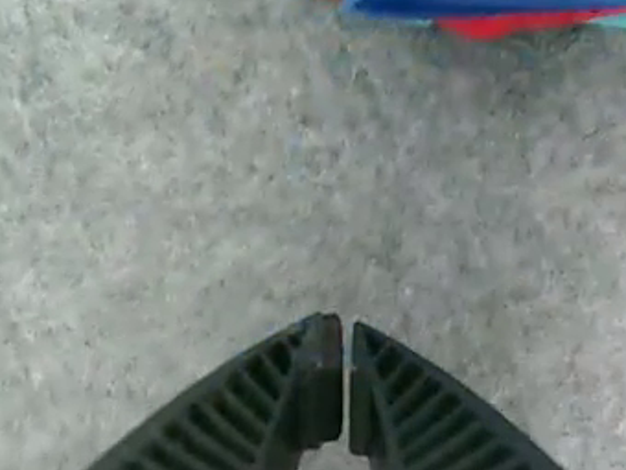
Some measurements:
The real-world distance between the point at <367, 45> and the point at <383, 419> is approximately 15.3 cm.
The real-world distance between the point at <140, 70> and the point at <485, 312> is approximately 12.3 cm.
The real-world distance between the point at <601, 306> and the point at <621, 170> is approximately 4.2 cm.
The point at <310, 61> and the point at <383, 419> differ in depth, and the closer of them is the point at <383, 419>.
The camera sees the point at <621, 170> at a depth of 24.2 cm.
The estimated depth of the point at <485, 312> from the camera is 24.6 cm.
